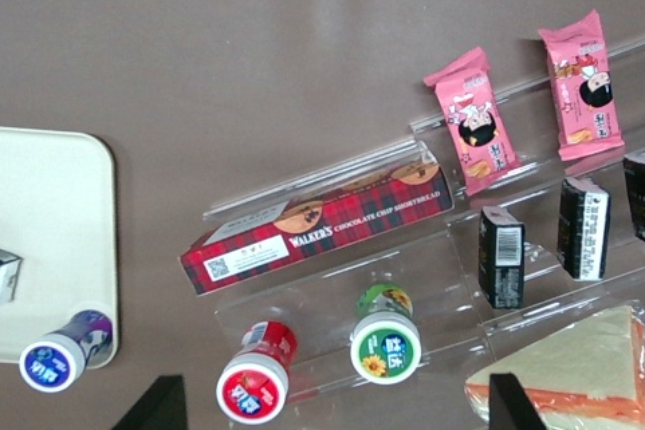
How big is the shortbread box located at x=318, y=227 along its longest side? About 238 mm
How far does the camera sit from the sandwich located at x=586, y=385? About 349 mm
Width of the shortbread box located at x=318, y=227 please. About 47 mm
